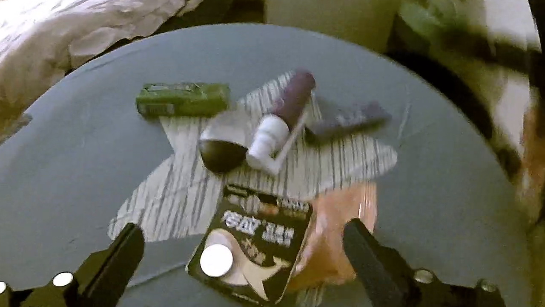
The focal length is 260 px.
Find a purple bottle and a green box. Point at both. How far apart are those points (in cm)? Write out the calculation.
Purple bottle: at (285, 117), depth ~ 19.8 cm
Green box: at (183, 99), depth ~ 21.5 cm
Offset across the image ~ 8.5 cm
Depth offset = 21.5 - 19.8 = 1.7 cm
Total distance = sqrt(offset across the image**2 + depth offset**2) = sqrt(8.5**2 + 1.7**2) = 8.7 cm
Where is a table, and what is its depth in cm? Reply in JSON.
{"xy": [36, 209], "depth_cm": 15.8}
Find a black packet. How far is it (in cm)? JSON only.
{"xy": [256, 252], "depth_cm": 13.8}
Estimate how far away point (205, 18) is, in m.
0.928
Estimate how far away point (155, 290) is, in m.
0.134
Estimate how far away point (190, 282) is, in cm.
13.9
